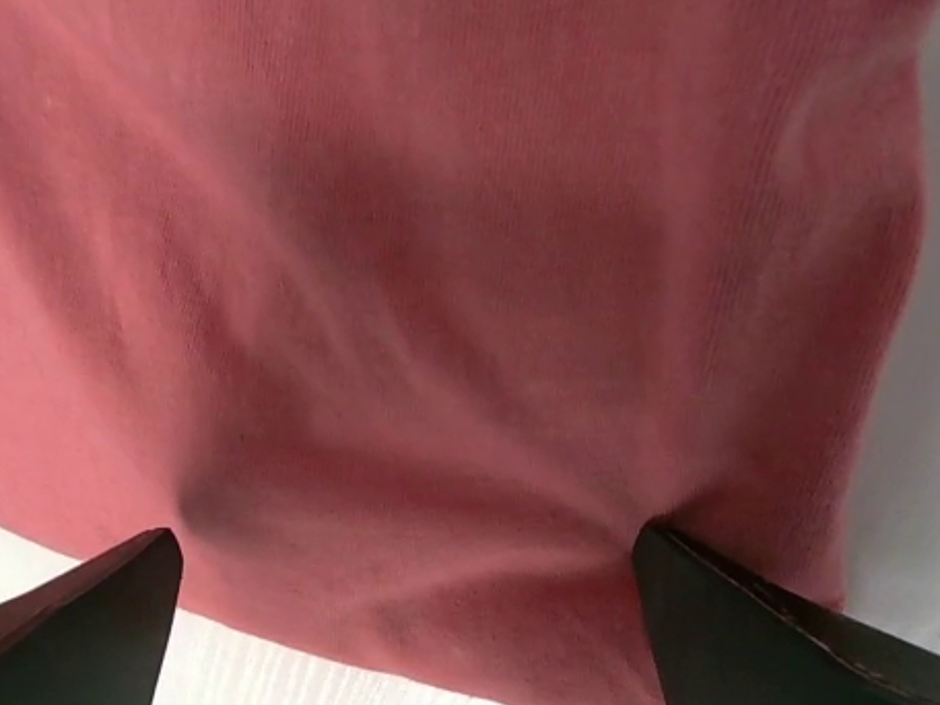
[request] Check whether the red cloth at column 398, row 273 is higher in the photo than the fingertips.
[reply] Yes
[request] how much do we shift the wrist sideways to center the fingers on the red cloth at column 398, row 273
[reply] Left 1 millimetre
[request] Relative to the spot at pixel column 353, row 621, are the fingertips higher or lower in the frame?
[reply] Higher
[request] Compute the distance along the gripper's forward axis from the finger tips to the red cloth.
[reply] Approximately 31 millimetres
